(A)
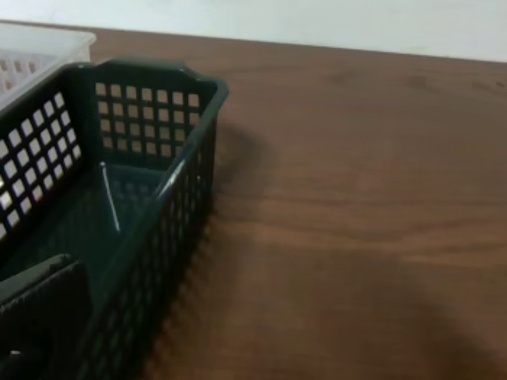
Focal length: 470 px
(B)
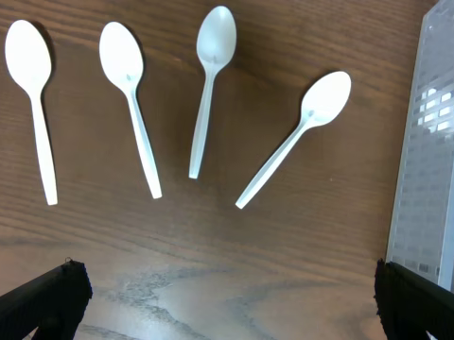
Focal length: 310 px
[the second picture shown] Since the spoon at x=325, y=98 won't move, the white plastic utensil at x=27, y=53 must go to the right in the image to meet it.
